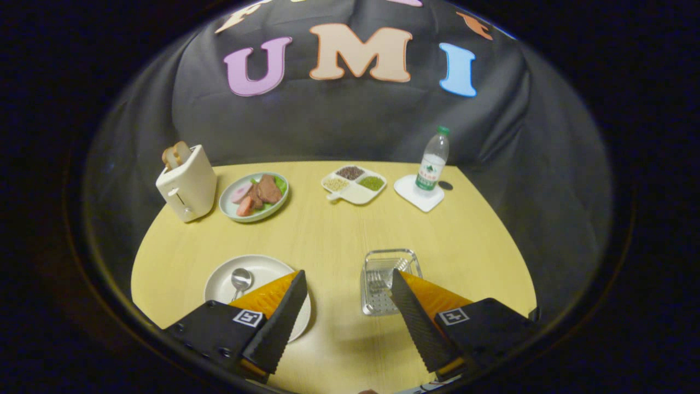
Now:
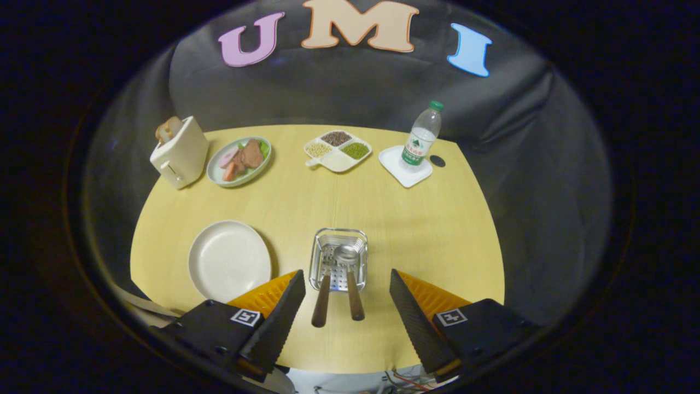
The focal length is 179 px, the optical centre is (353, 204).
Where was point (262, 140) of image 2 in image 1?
[277, 176]
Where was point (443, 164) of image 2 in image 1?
[451, 187]
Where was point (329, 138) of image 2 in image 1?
[343, 173]
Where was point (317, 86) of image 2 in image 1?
[325, 122]
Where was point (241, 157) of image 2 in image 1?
[257, 192]
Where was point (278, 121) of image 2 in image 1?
[286, 158]
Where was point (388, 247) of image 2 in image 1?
[422, 269]
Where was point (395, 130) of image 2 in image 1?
[402, 162]
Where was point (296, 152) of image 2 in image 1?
[313, 188]
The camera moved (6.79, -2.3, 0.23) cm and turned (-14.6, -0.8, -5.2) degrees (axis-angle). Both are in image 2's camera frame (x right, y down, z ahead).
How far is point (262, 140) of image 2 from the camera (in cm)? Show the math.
Match in image 1: (277, 176)
Lens distortion: too large to triangulate
Depth ≈ 48.9 cm
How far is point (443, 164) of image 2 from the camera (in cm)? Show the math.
Match in image 1: (451, 187)
Lens distortion: too large to triangulate
Depth ≈ 51.6 cm
